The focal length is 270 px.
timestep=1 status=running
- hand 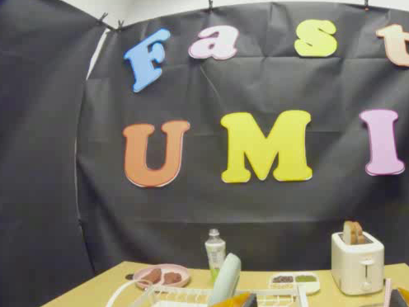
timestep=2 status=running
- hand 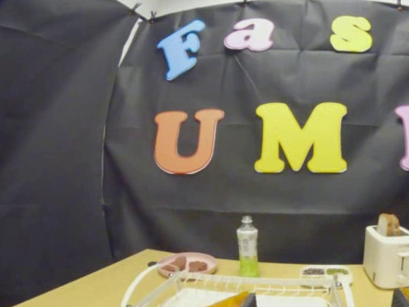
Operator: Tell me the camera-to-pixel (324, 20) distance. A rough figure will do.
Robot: roughly 100 cm
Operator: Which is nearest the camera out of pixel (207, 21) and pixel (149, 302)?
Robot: pixel (149, 302)
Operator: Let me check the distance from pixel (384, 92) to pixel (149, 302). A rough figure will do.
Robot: roughly 108 cm
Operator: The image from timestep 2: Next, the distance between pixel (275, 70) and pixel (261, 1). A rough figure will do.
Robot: roughly 53 cm
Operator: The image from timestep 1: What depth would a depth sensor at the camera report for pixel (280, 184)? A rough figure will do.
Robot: roughly 94 cm
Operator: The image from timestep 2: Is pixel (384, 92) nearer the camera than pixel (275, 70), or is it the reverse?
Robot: pixel (384, 92)
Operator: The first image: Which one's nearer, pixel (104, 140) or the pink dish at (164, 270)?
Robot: the pink dish at (164, 270)
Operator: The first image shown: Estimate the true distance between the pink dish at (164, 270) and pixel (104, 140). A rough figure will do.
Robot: roughly 70 cm
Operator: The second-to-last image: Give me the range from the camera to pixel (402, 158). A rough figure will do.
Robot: roughly 79 cm
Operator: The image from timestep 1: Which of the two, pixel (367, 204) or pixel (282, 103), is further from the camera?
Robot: pixel (282, 103)
